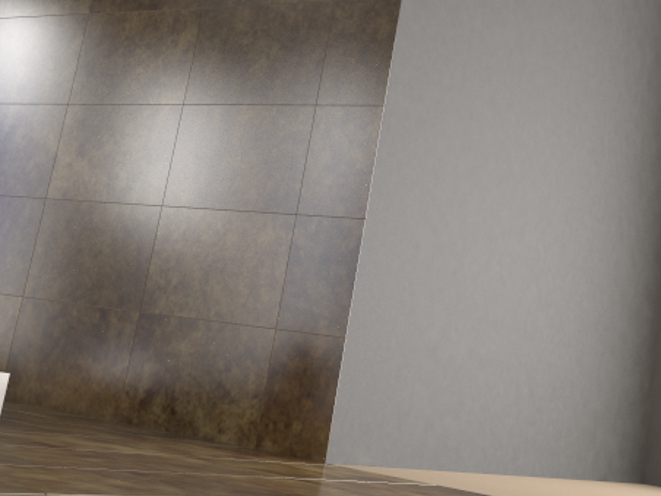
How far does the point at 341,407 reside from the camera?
3862 millimetres

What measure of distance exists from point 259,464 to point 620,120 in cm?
261

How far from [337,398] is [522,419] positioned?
1152 millimetres

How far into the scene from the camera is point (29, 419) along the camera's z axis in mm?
3834

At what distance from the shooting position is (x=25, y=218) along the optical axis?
15.8 ft

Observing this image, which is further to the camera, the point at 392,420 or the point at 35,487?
the point at 392,420

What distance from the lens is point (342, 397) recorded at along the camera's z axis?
3863 millimetres

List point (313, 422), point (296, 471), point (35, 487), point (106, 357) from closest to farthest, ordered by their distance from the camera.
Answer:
point (35, 487) < point (296, 471) < point (313, 422) < point (106, 357)

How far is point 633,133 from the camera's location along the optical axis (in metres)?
5.41

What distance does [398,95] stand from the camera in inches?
157

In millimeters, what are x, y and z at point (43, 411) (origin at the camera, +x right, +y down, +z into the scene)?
(-912, 508, 4309)

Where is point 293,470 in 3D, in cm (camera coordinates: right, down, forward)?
(-9, 55, 334)

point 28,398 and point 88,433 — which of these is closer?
point 88,433

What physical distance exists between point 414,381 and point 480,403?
43cm

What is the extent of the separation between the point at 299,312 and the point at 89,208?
3.44ft

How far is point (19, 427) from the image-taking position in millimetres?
3416

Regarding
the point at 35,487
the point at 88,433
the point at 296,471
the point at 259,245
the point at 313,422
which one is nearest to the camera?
the point at 35,487

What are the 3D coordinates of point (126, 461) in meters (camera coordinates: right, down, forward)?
(-0.43, 0.44, 2.87)

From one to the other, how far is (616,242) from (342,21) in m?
1.84

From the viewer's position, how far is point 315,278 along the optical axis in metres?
3.96

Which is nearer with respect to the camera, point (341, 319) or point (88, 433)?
point (88, 433)

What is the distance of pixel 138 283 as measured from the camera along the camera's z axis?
441cm

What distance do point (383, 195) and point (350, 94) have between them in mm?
344
